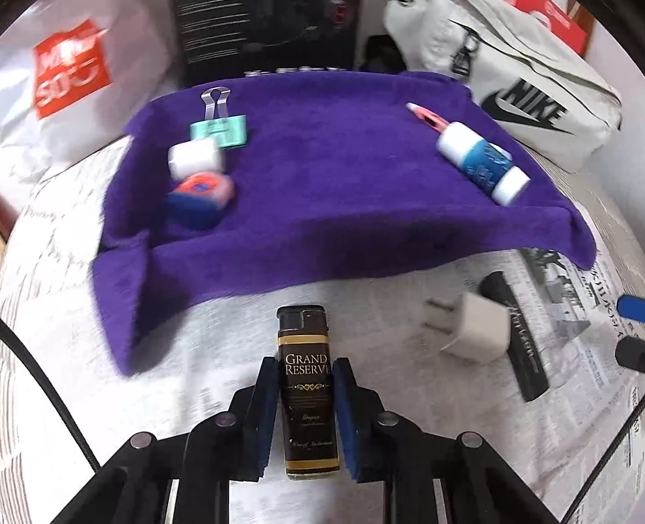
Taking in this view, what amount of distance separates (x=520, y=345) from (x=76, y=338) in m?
0.257

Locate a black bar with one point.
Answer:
(517, 339)

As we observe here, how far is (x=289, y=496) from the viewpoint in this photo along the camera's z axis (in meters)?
0.087

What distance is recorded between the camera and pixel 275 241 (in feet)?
0.384

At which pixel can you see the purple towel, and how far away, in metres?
[332, 198], 0.175 metres

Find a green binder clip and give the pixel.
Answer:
(218, 127)

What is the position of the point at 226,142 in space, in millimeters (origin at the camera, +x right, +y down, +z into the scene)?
(-74, -97, 199)

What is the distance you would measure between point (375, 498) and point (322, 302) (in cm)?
10.0

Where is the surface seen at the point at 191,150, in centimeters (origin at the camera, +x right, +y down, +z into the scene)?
(-8.5, -7.7, 16.1)

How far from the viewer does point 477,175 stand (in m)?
0.189

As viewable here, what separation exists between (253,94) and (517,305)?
0.275 m

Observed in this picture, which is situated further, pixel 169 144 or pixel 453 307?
pixel 169 144

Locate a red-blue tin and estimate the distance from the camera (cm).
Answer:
(200, 198), 14.5 cm

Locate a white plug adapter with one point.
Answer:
[476,332]

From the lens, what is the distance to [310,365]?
0.113 m

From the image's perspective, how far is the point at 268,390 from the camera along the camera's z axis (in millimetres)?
90

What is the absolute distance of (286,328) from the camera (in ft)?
0.404

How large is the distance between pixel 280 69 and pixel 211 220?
246 millimetres

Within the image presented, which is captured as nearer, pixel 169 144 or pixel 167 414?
pixel 167 414

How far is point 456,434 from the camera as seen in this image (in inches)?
4.16

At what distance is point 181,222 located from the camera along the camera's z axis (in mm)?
151

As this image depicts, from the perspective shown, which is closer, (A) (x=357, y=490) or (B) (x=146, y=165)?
(A) (x=357, y=490)

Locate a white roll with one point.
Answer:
(194, 159)
